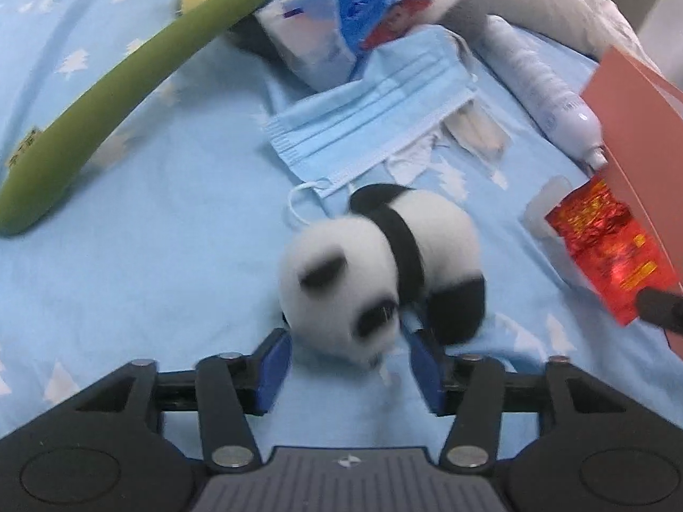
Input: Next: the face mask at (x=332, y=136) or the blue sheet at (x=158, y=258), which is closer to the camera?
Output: The blue sheet.
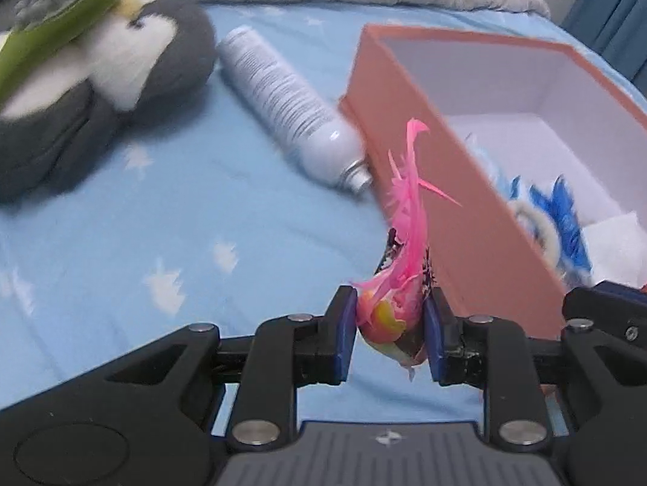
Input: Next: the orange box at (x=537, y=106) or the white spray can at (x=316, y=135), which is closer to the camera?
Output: The white spray can.
